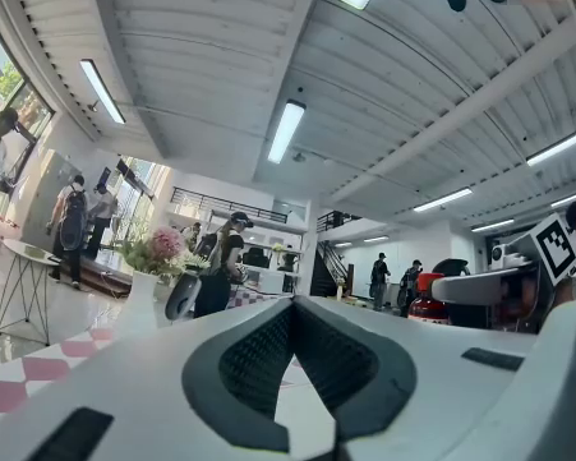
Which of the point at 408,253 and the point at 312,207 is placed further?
the point at 408,253

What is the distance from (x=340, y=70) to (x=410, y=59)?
27.43 inches

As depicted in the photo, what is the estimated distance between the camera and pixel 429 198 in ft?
12.058

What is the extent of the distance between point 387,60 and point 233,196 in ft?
18.748

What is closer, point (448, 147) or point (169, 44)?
point (169, 44)

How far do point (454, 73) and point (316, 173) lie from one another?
2731 mm

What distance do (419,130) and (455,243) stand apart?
3971mm

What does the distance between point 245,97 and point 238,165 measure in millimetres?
1815

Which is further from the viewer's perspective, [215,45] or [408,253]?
[408,253]

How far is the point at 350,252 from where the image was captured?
23.289 feet

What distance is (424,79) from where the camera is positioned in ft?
4.241

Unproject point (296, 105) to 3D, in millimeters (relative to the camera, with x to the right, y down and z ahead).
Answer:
(79, -1201, 1609)

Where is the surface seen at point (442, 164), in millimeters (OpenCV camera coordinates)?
(2522, -1001, 2472)

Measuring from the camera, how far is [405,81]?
138.1 centimetres

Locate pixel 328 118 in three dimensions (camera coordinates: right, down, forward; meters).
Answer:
(0.519, -1.423, 2.151)

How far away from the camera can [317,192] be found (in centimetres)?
438.4

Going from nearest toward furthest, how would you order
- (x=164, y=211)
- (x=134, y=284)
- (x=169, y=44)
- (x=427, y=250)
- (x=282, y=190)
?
1. (x=134, y=284)
2. (x=169, y=44)
3. (x=282, y=190)
4. (x=427, y=250)
5. (x=164, y=211)

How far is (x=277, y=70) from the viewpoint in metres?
1.398

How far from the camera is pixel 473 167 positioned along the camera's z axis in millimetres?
2321

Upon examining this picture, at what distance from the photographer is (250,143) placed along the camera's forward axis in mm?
2928

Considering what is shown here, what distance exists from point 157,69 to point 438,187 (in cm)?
502.0

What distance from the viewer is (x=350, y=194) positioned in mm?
3935

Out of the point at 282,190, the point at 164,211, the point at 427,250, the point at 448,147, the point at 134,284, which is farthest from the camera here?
the point at 164,211
